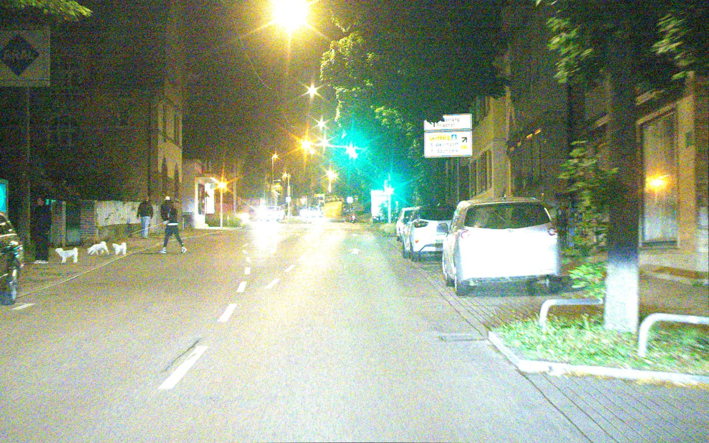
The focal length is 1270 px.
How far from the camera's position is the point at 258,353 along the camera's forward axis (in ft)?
42.6

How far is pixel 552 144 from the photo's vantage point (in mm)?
37089

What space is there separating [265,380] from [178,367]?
1292 mm

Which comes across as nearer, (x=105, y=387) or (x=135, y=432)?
(x=135, y=432)

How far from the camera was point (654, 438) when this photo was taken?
8.25m

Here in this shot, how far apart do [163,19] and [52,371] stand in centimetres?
5363

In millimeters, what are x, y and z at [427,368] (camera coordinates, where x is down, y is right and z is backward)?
(1390, 692, -11637)

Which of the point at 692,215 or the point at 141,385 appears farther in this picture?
the point at 692,215

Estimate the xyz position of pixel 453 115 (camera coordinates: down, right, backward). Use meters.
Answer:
(-3.10, 3.11, -38.88)

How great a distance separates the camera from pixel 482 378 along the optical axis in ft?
36.0

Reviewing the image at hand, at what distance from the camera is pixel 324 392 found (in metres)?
10.2

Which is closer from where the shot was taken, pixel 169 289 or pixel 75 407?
pixel 75 407

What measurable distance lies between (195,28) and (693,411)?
207 feet

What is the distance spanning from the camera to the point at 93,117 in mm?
54346

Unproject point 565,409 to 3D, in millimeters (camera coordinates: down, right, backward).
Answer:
(1415, 1576, -9362)

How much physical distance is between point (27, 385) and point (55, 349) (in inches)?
99.2

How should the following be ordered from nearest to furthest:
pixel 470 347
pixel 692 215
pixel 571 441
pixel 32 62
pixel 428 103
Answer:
1. pixel 571 441
2. pixel 470 347
3. pixel 692 215
4. pixel 32 62
5. pixel 428 103

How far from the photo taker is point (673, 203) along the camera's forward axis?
80.9ft

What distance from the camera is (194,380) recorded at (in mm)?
10943

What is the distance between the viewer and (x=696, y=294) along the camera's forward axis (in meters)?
19.3

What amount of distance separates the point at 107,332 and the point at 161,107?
48783 millimetres

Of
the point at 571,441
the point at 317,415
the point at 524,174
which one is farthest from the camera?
the point at 524,174

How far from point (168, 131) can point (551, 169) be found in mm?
28689
